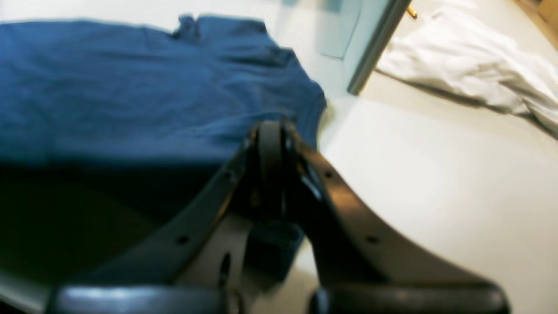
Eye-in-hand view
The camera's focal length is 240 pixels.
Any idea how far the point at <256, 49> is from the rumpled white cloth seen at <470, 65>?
around 16.1 inches

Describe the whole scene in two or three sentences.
A dark blue piece of fabric lies on a pale surface, with black gripper fingers in front of it at the bottom of the view. A rumpled white cloth sits at the upper right, and a pale blue-grey object with a straight dark edge stands between the two fabrics. The image is somewhat blurry, and the lower left is in deep shadow.

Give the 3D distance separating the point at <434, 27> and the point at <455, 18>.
around 4.0 inches

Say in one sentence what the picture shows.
The picture shows a black gripper over a dark blue fabric on a pale surface, with a crumpled white cloth in the background.

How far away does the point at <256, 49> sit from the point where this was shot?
around 17.4 inches

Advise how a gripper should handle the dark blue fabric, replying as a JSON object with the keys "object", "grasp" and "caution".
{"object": "dark blue fabric", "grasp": "pinch a raised fold or a free edge between the fingers, then lift slowly", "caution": "the fabric is soft and will sag or change shape, so avoid dragging it into nearby items"}

